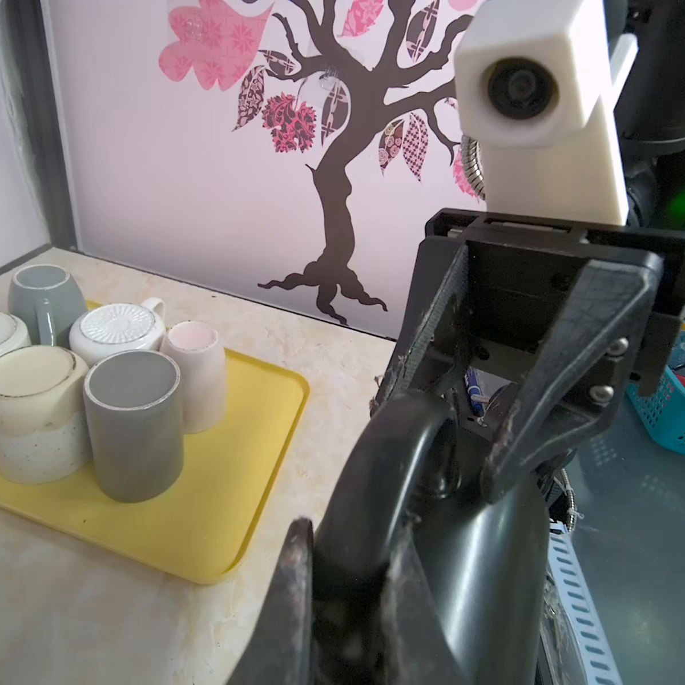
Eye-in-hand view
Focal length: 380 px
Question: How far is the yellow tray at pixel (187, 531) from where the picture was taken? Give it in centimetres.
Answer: Around 35.7 centimetres

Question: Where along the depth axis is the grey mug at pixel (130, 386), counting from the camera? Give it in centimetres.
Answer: Around 32.8 centimetres

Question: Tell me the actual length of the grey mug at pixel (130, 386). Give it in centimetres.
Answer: Around 13.4 centimetres

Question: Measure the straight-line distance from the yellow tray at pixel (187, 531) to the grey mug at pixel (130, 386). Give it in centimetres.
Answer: Around 13.9 centimetres

